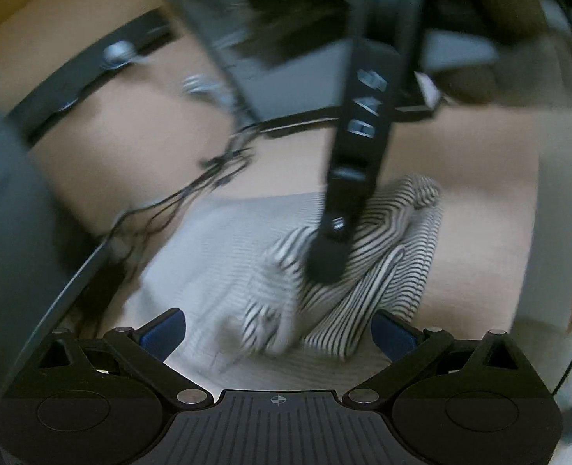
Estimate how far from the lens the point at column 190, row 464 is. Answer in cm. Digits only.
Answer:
3.5
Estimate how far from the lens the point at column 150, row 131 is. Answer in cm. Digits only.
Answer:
48.8
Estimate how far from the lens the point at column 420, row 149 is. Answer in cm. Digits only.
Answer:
28.5
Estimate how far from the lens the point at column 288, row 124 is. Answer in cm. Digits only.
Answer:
48.8
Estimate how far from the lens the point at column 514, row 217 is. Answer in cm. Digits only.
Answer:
16.6
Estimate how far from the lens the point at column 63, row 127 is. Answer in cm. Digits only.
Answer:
37.8
